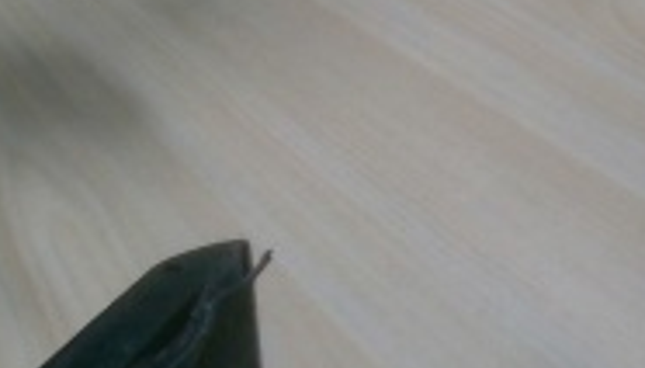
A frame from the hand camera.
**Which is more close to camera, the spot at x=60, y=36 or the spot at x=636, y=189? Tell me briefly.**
The spot at x=636, y=189 is closer.

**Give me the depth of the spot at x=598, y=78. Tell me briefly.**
I'd say 22.3 cm.

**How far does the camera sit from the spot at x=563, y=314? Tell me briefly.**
17.6 cm.

